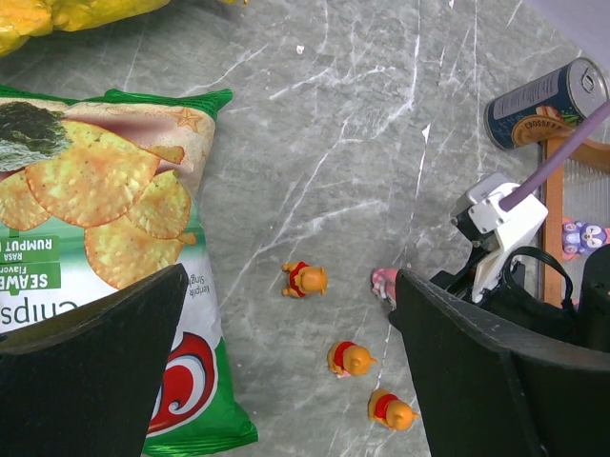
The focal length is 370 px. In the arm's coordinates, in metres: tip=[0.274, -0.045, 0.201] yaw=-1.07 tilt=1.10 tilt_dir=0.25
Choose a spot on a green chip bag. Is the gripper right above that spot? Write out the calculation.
Green chip bag: at (105, 228)
Spot straight below the gripper: (215, 281)
Error right in the picture: about -0.071 m
Error up in the picture: about 0.028 m
Picture right, in the arm's axes = (cos(yaw), sin(yaw)) = (cos(-1.07), sin(-1.07)) = (0.480, -0.877)
Picture up, in the arm's axes = (-sin(yaw), cos(yaw)) = (0.877, 0.480)
Move = error right * picture right + error up * picture up = -0.071 * (0.480, -0.877) + 0.028 * (0.877, 0.480) = (-0.010, 0.076) m
New position = tip + move = (0.274, -0.045) + (-0.010, 0.076) = (0.264, 0.031) m
Length of the move = sqrt((-0.010)^2 + 0.076^2) = 0.077 m
Lined up (within 0.02 m)? 0.077 >= 0.02, so no
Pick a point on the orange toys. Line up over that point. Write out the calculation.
Orange toys: at (350, 359)
Spot straight below the gripper: (215, 281)
Error right in the picture: about 0.126 m
Error up in the picture: about -0.065 m
Picture right, in the arm's axes = (cos(yaw), sin(yaw)) = (cos(-1.07), sin(-1.07)) = (0.480, -0.877)
Picture up, in the arm's axes = (-sin(yaw), cos(yaw)) = (0.877, 0.480)
Move = error right * picture right + error up * picture up = 0.126 * (0.480, -0.877) + (-0.065) * (0.877, 0.480) = (0.003, -0.142) m
New position = tip + move = (0.274, -0.045) + (0.003, -0.142) = (0.277, -0.187) m
Length of the move = sqrt(0.003^2 + (-0.142)^2) = 0.142 m
Lined up before moving (within 0.02 m)? 0.142 >= 0.02, so no
